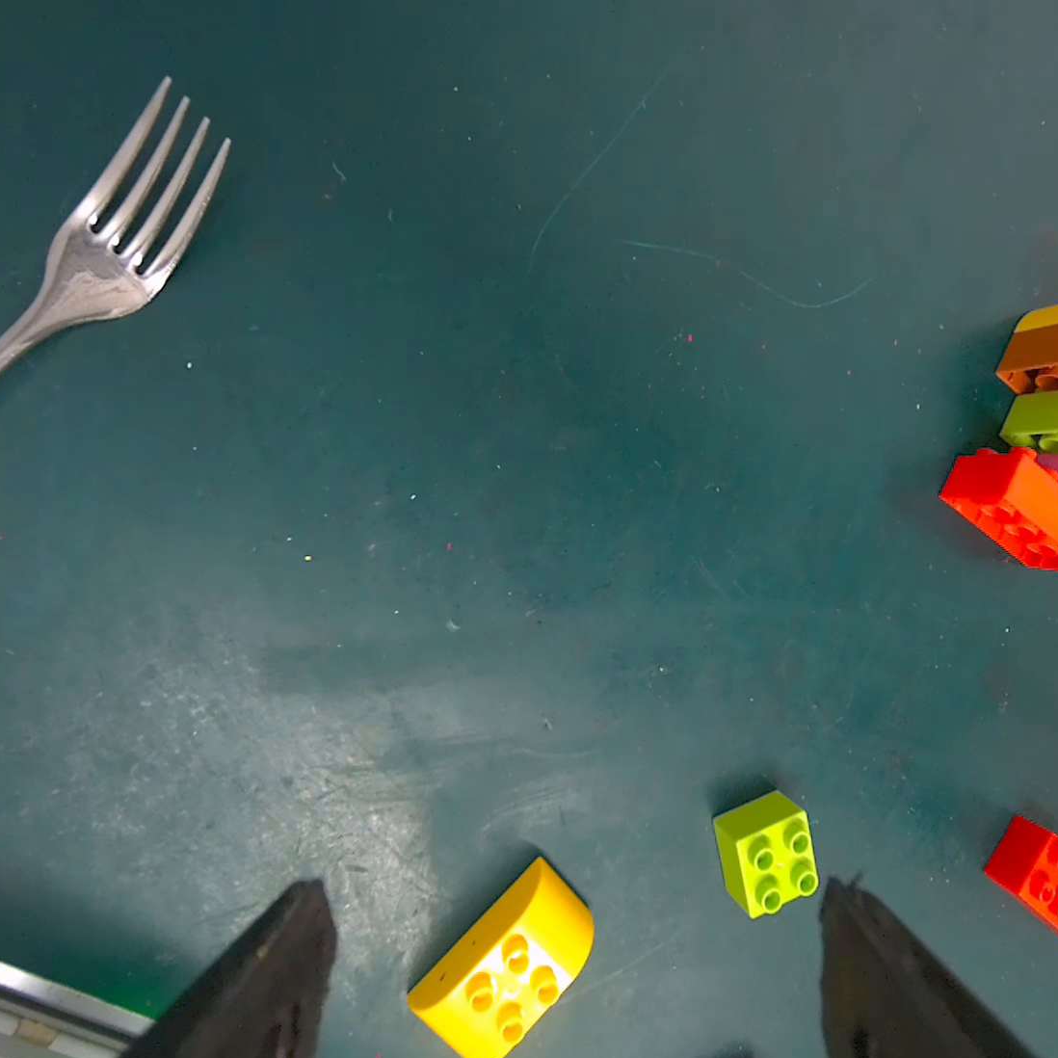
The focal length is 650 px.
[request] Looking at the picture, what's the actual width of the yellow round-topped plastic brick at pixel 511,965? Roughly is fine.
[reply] Around 4cm.
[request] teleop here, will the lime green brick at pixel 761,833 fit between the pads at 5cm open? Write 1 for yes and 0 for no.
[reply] 1
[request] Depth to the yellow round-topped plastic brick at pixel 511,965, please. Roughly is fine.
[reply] Around 22cm.
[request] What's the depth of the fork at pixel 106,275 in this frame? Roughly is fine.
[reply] Around 18cm.
